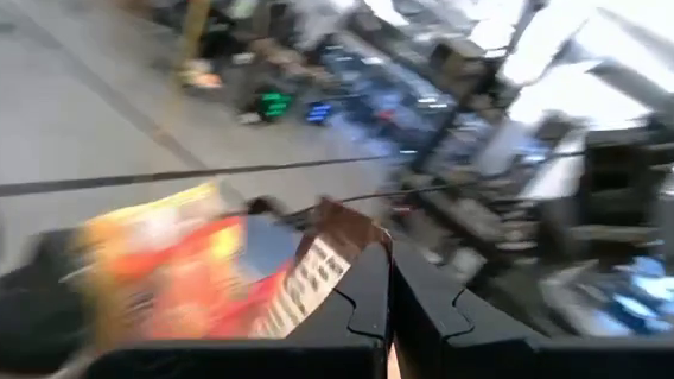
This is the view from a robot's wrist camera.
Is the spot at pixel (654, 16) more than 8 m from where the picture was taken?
no
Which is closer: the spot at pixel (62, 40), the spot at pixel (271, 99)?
spot at pixel (62, 40)
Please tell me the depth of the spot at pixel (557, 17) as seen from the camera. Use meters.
3.55
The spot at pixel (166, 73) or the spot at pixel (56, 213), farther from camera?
spot at pixel (166, 73)
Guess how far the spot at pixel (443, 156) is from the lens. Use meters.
1.11
